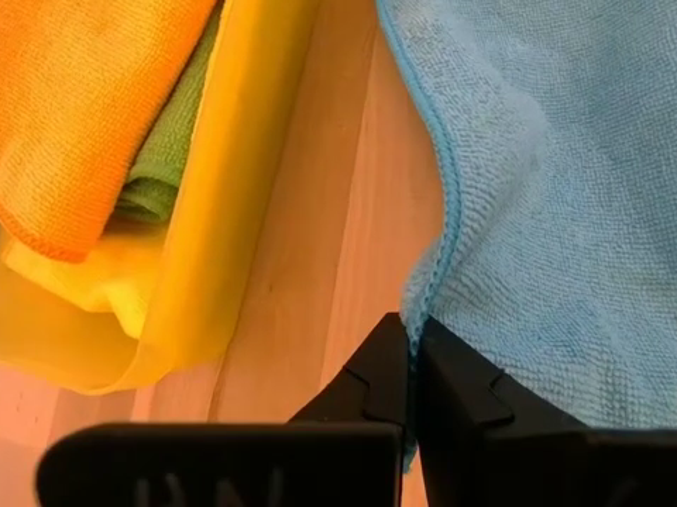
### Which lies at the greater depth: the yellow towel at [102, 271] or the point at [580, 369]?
The yellow towel at [102, 271].

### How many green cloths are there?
Just one

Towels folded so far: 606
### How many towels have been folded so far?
So far, 606 towels have been folded.

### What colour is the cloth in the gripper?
The cloth in the gripper is light blue.

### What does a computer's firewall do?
It filters network traffic to block unwanted connections.

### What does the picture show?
A black gripper holds the edge of a cloth over a wooden surface, next to a container with more cloths in it.

